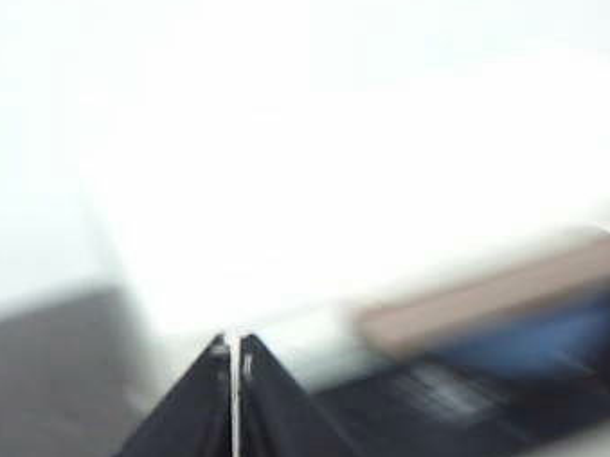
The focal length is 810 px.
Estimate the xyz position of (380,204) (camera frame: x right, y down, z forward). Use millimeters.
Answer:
(38, -13, 422)

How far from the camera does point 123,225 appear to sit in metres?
0.43

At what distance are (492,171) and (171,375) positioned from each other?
20.5cm

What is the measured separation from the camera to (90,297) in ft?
2.52

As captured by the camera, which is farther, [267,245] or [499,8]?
[499,8]

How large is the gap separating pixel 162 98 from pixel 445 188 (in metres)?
0.38

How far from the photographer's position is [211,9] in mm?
722

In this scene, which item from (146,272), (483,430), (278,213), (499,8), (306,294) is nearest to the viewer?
(306,294)

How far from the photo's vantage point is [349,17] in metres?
0.78

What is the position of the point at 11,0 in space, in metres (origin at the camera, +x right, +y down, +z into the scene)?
(-0.244, -0.189, 0.653)

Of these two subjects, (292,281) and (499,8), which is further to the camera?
(499,8)

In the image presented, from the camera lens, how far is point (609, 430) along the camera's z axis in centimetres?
46.8

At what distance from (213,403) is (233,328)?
0.24 metres

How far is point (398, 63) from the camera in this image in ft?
2.68

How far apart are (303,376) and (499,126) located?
0.22 metres

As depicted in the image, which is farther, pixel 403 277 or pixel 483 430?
pixel 483 430

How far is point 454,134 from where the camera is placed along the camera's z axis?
19.34 inches

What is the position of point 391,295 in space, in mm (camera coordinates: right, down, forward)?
(37, 29, 361)

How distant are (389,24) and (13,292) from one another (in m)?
0.44

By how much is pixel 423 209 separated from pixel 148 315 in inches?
5.80

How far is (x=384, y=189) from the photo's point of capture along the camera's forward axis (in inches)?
17.19

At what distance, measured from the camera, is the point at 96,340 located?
27.55 inches

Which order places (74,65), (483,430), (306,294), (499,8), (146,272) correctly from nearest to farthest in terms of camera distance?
(306,294), (146,272), (483,430), (74,65), (499,8)
